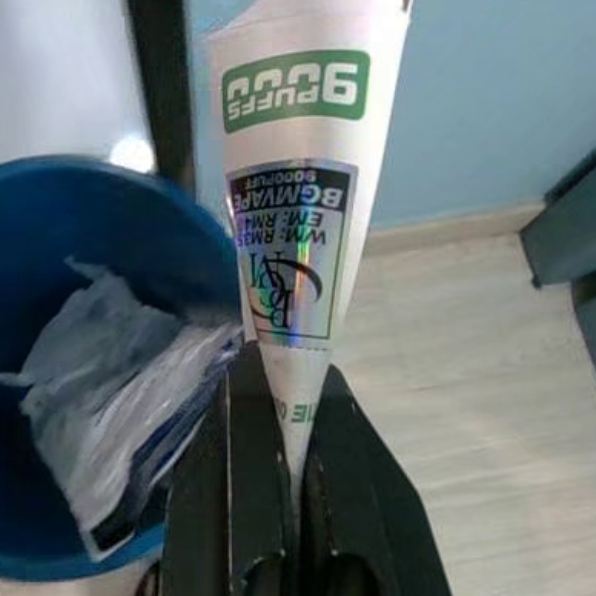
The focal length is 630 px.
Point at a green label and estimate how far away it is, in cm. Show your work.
Location: (303, 83)
Opposite edges: (223, 96), (366, 81)
Size in pixels = sqrt((366 - 223)^2 + (96 - 81)^2) = 144 px
True size: about 1.6 cm
Distance = focal length * true size / size in pixels = 630 * 1.6 / 144 = 7.0 cm
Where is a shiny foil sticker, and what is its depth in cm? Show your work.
Location: (292, 203)
Opposite edges: (268, 341), (294, 160)
Size in pixels = sqrt((294 - 268)^2 + (341 - 160)^2) = 183 px
True size: about 2.1 cm
Distance = focal length * true size / size in pixels = 630 * 2.1 / 183 = 7.2 cm
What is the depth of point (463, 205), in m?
0.73
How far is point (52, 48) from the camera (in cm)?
85.9
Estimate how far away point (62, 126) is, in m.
0.82
